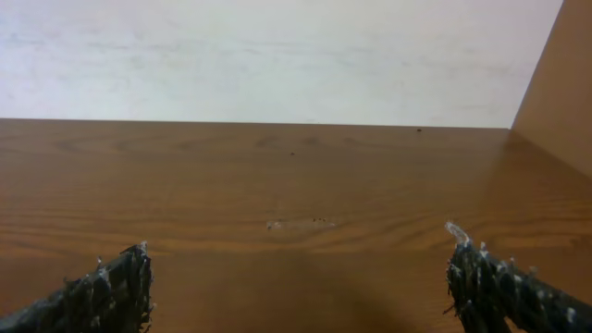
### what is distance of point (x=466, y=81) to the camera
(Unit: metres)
0.61

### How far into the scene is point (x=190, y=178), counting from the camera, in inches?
17

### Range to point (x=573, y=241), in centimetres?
36

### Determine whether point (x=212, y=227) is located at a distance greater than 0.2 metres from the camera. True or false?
true

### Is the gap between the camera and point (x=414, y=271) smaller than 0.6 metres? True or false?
true

